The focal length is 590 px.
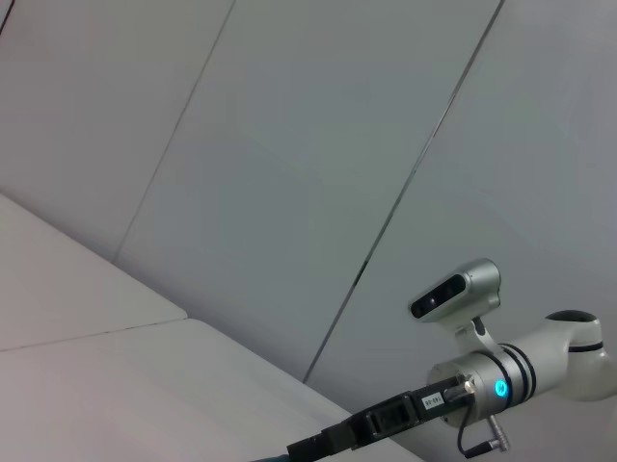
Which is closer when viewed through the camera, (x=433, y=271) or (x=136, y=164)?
(x=433, y=271)

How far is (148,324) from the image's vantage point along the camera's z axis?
0.809m

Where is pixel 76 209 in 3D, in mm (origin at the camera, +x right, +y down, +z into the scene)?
(-395, -45, 1037)

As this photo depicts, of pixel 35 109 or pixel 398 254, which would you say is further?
pixel 35 109

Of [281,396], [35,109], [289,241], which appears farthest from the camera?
[35,109]

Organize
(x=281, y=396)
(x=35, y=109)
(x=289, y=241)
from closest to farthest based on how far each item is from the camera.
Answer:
(x=281, y=396) → (x=289, y=241) → (x=35, y=109)

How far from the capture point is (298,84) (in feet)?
3.031

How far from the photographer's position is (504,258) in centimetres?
83.8

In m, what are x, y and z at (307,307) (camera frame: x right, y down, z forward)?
(0.008, 0.114, 0.919)

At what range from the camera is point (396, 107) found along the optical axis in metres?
0.880

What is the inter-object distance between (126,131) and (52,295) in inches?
14.51

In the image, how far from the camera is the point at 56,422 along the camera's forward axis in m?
0.499

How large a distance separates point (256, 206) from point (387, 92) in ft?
0.880

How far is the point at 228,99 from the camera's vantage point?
3.142 ft

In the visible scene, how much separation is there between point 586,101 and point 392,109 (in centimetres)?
26.2

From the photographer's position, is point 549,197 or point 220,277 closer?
point 549,197

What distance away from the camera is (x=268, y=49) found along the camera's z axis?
0.936 m

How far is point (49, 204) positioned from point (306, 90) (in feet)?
1.649

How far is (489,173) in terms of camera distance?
0.844 metres

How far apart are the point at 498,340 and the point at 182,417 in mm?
466

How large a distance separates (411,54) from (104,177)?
1.807ft

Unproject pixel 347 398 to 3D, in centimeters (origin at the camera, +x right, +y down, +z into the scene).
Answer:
(7.0, 25.0, 89.8)

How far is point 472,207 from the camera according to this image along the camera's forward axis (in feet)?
2.788
